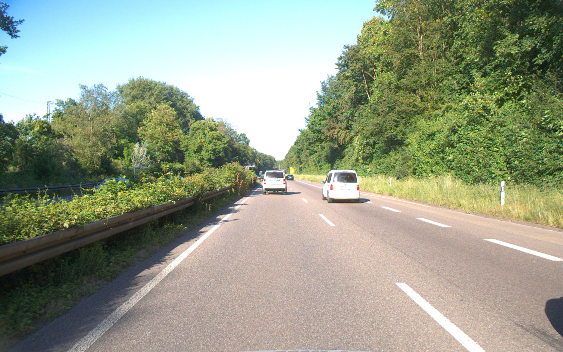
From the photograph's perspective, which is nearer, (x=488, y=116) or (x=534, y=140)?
(x=534, y=140)

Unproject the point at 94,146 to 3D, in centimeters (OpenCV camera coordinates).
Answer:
(-2338, -345, 6003)

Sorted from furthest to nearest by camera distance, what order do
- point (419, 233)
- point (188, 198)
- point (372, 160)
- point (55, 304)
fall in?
point (372, 160)
point (188, 198)
point (419, 233)
point (55, 304)

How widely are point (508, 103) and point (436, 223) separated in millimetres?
14749

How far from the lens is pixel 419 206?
2349cm

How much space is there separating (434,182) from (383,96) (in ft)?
74.2

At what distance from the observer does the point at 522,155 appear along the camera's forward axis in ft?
71.5

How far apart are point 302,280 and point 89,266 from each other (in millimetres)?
3091

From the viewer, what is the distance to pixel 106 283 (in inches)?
262

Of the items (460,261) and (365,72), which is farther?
(365,72)

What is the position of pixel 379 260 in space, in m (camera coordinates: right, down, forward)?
(1.76, 1.46, 8.59)

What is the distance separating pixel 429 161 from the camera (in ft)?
109

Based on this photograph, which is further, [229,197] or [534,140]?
[229,197]

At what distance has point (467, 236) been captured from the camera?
12.3 metres

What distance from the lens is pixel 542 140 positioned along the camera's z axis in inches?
831

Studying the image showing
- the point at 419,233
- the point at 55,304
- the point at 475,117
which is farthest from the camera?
the point at 475,117

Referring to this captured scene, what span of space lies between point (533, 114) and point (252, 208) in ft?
49.7

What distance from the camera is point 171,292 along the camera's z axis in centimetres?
619

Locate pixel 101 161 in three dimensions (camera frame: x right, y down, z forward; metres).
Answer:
(-22.62, -1.79, 60.39)

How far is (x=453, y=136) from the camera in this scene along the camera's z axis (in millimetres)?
28510

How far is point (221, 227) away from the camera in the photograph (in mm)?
13611

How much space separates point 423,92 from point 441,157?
1287 cm

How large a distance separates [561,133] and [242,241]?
14958 millimetres
